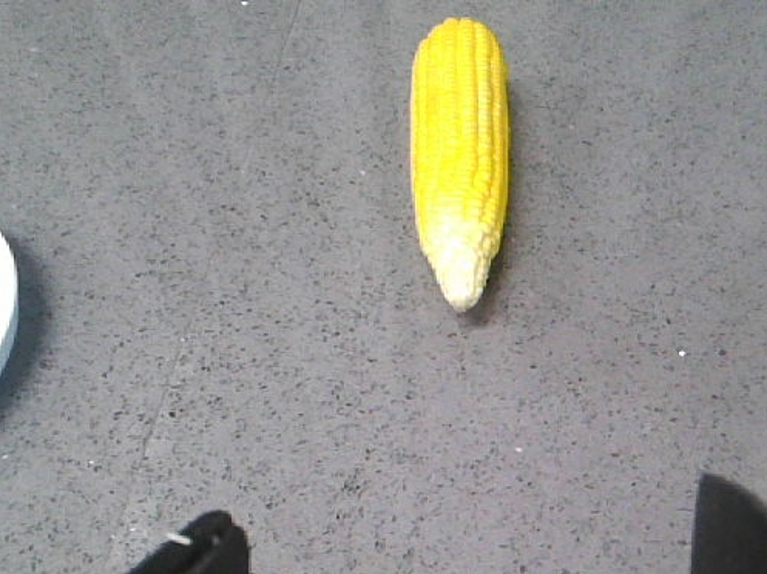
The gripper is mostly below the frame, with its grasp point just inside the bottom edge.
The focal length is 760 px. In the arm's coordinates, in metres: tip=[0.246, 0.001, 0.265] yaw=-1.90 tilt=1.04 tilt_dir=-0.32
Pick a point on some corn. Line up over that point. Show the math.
Corn: at (460, 130)
Spot straight below the gripper: below the picture
Gap right in the picture ≈ -0.005 m
Gap up in the picture ≈ 0.256 m
Picture right, in the arm's axes = (cos(yaw), sin(yaw)) = (cos(-1.90), sin(-1.90)) = (-0.323, -0.946)
Picture up, in the arm's axes = (-sin(yaw), cos(yaw)) = (0.946, -0.323)
Move = gap right × picture right + gap up × picture up = -0.005 × (-0.323, -0.946) + 0.256 × (0.946, -0.323) = (0.244, -0.078) m
Goal = tip + move = (0.246, 0.001) + (0.244, -0.078) = (0.490, -0.077) m
Length of the move = √(0.244² + (-0.078)²) = 0.256 m
Lined up already (within 0.02 m)? 0.256 ≥ 0.02, so no
